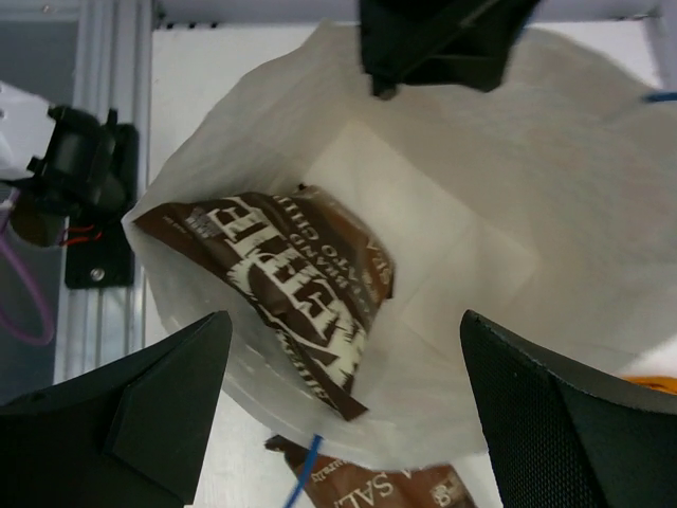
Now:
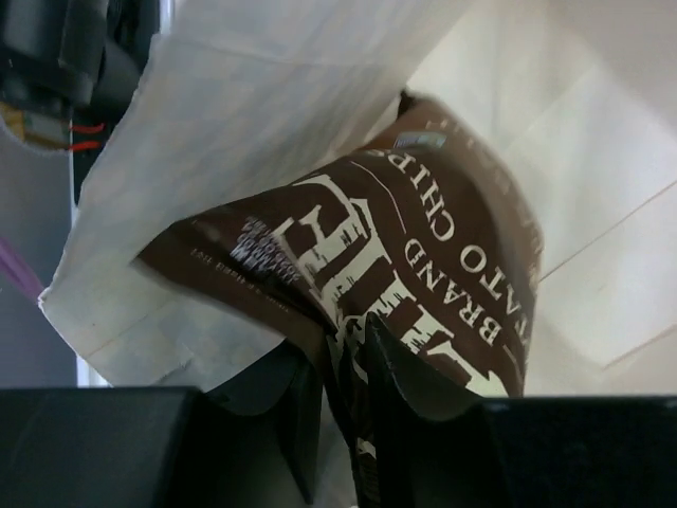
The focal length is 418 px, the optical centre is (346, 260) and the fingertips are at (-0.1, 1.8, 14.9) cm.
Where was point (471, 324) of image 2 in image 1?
[332, 276]
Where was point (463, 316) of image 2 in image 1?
[328, 272]
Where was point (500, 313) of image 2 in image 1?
[346, 277]
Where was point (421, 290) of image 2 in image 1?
[305, 255]
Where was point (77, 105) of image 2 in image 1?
[86, 207]
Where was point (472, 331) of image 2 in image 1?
[332, 279]
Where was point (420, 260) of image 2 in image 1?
[302, 244]
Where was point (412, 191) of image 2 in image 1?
[285, 212]
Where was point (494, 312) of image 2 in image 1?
[343, 275]
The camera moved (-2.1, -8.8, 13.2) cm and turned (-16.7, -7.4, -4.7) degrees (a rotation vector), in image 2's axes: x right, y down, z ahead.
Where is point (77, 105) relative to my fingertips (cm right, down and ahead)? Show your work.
Match in image 1: (86, 207)
Lens distortion: small
Without the rotation = (86, 207) rotated by (16.7, 7.4, 4.7) degrees = (147, 63)
Parallax in x = 147 - 77 = 70 px
Pixels from centre = 147 - 346 = -199 px
Depth = (focal length * move right - pixels from centre * move ahead) / parallax = (418 * (-2.1) - (-199) * 13.2) / 70 = (-877.8 - (-2626.8)) / 70 = 1749 / 70 = 25.0 cm
Right of the camera ≈ -16.4 cm
Down from the camera ≈ -9.4 cm
Offset = (right, down, depth) - fingertips = (-16.4, -9.4, 25.0) - (-0.1, 1.8, 14.9) = (-16.3, -11.2, 10.1) cm
Between the fingers? no
